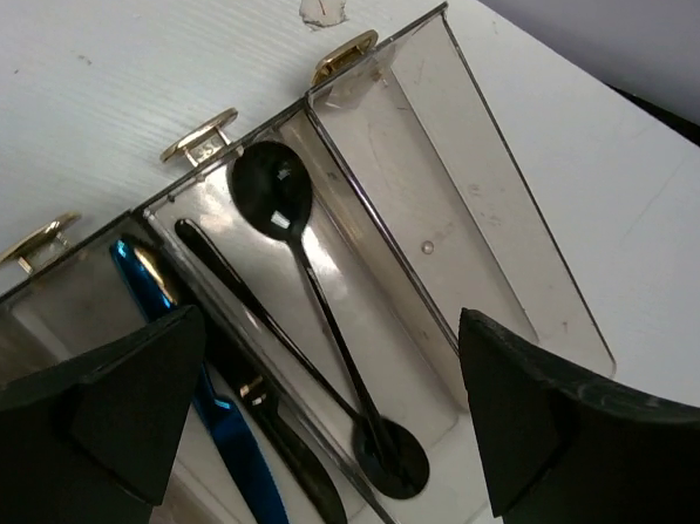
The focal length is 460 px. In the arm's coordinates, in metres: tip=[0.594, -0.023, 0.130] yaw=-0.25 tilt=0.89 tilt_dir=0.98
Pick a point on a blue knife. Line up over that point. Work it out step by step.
Blue knife: pixel (236, 455)
Spot straight below the gripper: (261, 284)
Error right in the picture ≈ -0.014 m
Error up in the picture ≈ -0.093 m
Picture right, in the arm's axes = (cos(yaw), sin(yaw)) = (cos(-0.25), sin(-0.25)) = (0.969, -0.247)
Picture up, in the arm's axes = (-sin(yaw), cos(yaw)) = (0.247, 0.969)
Move = error right · picture right + error up · picture up = -0.014 · (0.969, -0.247) + (-0.093) · (0.247, 0.969) = (-0.037, -0.087) m
Target = tip + move = (0.594, -0.023) + (-0.037, -0.087) = (0.557, -0.110) m
Length of the move = √((-0.037)² + (-0.087)²) = 0.095 m
Already lined up (within 0.02 m)? 0.095 ≥ 0.02, so no
